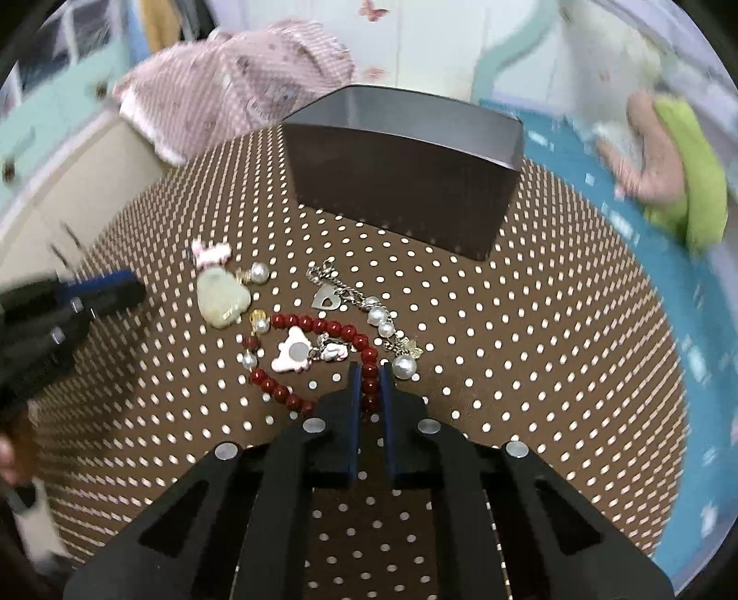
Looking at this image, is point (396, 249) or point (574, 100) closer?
point (396, 249)

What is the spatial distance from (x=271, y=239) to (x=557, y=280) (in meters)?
0.194

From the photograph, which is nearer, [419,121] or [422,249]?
[419,121]

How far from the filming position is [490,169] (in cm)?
11.5

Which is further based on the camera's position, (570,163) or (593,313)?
(570,163)

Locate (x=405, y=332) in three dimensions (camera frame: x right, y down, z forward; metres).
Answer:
(0.019, 0.016, 0.143)

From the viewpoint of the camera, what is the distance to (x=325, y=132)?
0.448 ft

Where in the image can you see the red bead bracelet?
[323,327]

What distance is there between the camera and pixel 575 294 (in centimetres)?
15.3

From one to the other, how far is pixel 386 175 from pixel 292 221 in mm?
79

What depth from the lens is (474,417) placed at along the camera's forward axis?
117 millimetres

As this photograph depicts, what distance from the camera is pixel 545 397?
0.119 m

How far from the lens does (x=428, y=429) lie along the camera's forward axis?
71 mm

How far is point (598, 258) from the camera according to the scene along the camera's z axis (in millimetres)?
170

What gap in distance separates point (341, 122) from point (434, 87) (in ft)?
4.534

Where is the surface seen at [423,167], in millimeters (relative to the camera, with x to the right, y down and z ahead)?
(28, -67, 131)

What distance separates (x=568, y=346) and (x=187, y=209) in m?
0.308

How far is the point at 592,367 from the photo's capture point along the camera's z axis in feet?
0.410
